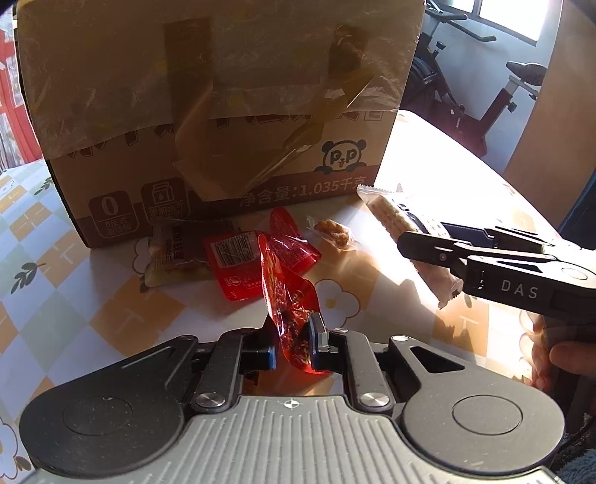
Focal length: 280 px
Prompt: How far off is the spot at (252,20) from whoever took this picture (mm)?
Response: I'd estimate 122 mm.

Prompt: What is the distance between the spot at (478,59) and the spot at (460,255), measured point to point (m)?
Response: Looks like 1.681 m.

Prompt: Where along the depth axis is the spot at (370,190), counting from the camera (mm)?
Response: It's 210 mm away.

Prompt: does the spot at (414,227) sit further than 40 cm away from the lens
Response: no

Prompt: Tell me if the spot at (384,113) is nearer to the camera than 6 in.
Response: no

